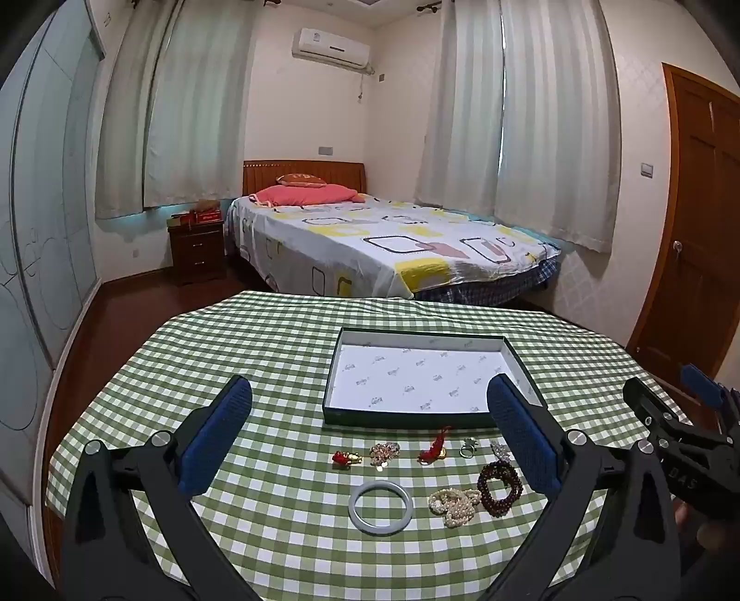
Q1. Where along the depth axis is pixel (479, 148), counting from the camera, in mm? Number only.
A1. 1773

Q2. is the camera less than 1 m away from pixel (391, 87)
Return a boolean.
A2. False

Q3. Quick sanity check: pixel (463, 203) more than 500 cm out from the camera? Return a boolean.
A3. False

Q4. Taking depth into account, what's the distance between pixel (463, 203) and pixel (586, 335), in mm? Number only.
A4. 1629

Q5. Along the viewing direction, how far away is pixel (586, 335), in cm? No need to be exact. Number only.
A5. 62

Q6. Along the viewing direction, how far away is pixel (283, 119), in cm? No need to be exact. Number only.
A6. 223

